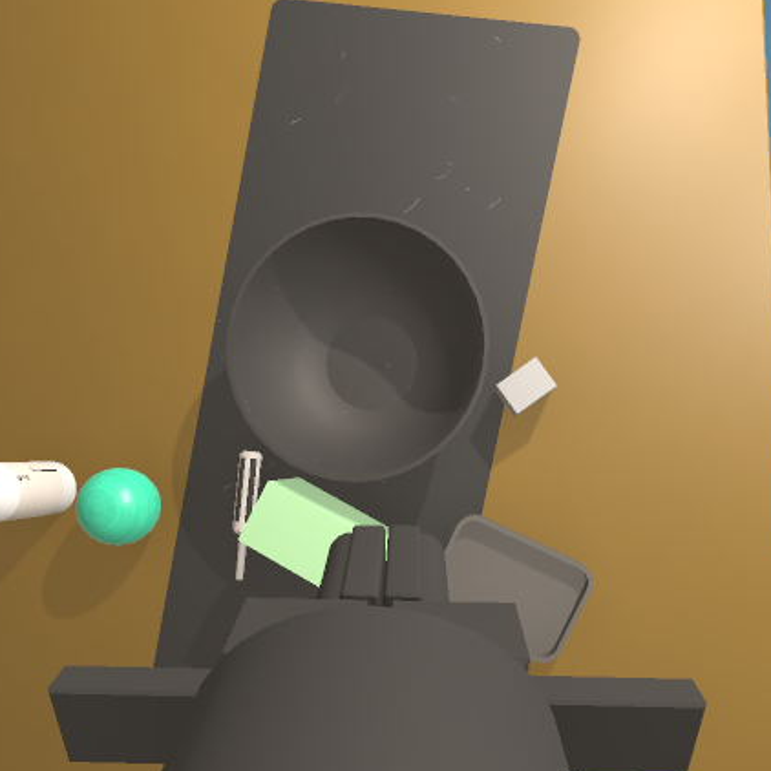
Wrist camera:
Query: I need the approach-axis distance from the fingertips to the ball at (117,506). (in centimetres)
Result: 25 centimetres
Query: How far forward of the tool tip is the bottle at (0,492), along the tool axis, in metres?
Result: 0.25 metres
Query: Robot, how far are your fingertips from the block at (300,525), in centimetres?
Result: 26 centimetres
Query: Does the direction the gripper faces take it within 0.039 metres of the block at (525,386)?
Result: No
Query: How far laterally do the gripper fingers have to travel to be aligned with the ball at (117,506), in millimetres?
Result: 205 millimetres to the left
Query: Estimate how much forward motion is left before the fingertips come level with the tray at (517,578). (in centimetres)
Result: 25 centimetres
